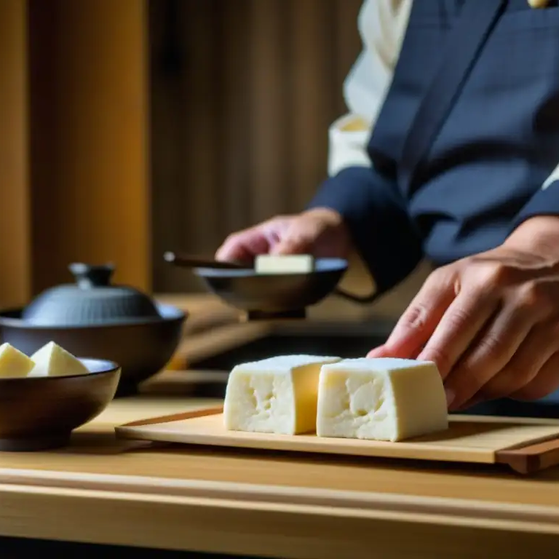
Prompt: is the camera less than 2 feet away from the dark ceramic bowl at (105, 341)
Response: No

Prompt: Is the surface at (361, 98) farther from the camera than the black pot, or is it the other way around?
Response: The surface at (361, 98)

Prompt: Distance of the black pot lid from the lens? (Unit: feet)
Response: About 5.7 feet

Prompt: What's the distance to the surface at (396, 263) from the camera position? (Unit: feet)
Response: About 6.9 feet

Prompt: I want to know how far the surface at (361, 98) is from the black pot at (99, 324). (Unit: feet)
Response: About 2.2 feet

